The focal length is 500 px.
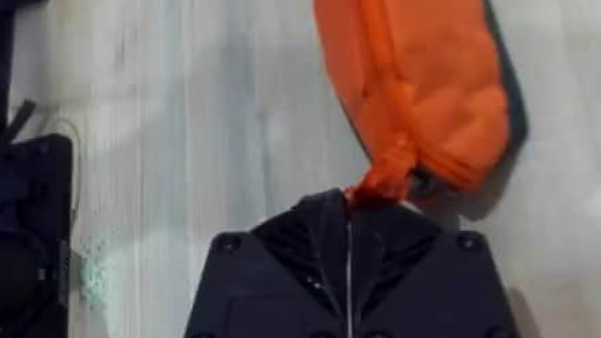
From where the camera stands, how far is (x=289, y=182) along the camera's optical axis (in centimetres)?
29.8

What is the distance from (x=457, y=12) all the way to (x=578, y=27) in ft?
0.262

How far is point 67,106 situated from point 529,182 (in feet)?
1.083

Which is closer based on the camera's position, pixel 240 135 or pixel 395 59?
pixel 395 59

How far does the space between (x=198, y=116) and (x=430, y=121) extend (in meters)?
0.185

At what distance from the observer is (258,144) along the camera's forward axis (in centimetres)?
31.2

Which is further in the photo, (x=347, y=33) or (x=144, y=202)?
(x=144, y=202)

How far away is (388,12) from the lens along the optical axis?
0.195m

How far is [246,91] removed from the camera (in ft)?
1.064

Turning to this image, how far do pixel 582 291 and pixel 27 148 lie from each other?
0.372 meters

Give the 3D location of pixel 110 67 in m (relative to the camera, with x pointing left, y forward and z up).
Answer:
(0.139, 0.379, 0.075)

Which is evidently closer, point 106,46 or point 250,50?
point 250,50

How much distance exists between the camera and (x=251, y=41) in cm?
33.0

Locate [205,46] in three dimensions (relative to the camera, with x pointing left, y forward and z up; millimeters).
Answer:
(64, 346, 83)

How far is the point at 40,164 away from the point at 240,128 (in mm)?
157

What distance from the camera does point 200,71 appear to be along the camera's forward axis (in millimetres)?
343

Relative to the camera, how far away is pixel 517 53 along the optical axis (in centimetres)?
25.5

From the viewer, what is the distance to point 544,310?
0.228 meters

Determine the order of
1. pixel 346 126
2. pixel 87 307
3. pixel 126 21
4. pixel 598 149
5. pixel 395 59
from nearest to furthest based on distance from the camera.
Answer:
pixel 395 59 → pixel 598 149 → pixel 346 126 → pixel 87 307 → pixel 126 21

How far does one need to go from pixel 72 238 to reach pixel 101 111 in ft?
0.301

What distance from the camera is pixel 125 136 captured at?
0.360m

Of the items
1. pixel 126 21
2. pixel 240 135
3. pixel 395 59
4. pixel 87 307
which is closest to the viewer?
pixel 395 59

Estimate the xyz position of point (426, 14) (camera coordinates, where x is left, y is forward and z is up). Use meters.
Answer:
(-0.052, 0.202, 0.064)
